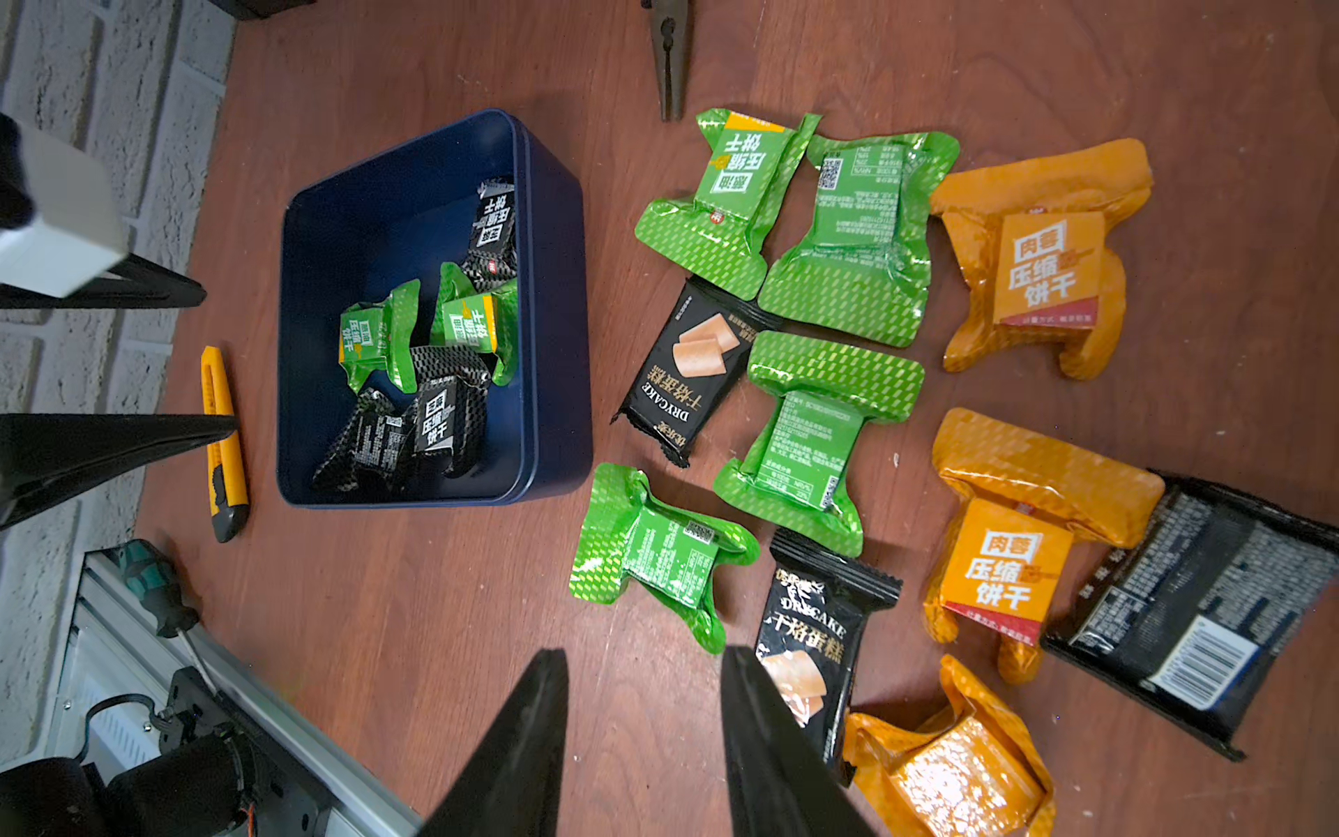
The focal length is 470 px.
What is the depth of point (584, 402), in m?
0.257
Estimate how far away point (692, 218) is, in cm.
23.1
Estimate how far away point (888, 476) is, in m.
0.202
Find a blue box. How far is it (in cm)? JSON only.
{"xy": [374, 228], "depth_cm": 34.4}
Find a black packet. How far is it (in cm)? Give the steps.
Pixel: (667, 408)
Edges: (647, 434), (736, 298)
Span in pixels = √((736 − 647)² + (434 − 298)²) = 163 px
Physical span ≈ 7.5 cm
Distance from the camera = focal length × physical span / span in pixels = 470 × 7.5 / 163 = 21.6 cm
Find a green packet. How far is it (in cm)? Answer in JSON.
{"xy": [839, 385], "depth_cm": 20.0}
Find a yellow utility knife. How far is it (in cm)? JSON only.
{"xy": [230, 503], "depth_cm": 38.4}
